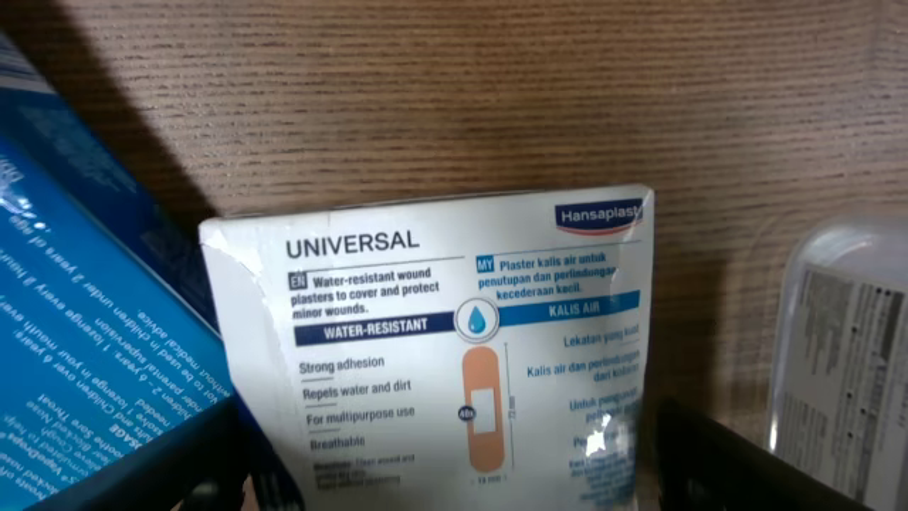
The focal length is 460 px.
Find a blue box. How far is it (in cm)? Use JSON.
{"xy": [115, 364], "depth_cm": 8.9}
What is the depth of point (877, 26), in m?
0.120
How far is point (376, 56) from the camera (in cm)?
11.1
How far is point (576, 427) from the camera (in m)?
0.086
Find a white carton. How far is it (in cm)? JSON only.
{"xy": [436, 321], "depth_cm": 8.0}
